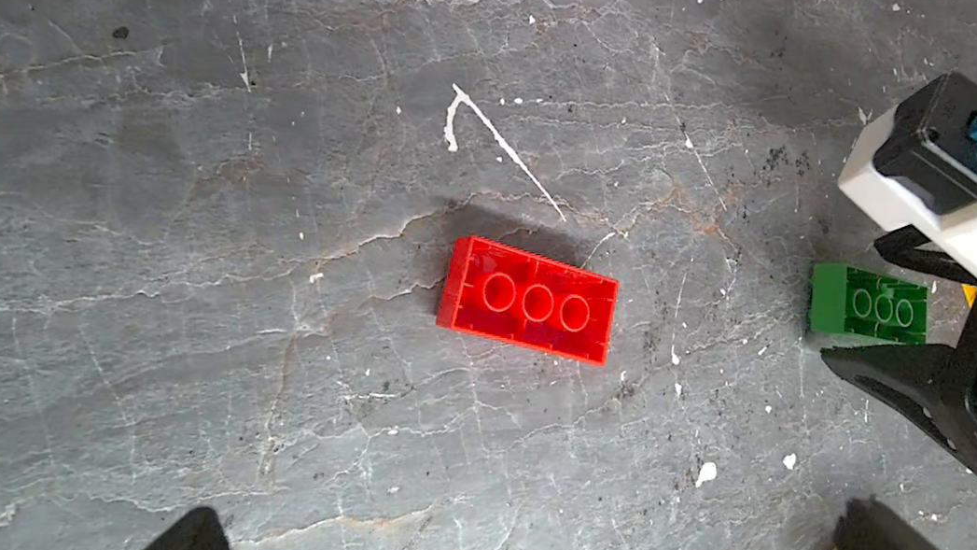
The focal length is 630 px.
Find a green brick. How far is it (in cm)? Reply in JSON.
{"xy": [867, 307], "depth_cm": 30.5}
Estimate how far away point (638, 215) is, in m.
0.281
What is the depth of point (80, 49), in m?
0.196
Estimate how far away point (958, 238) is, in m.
0.208
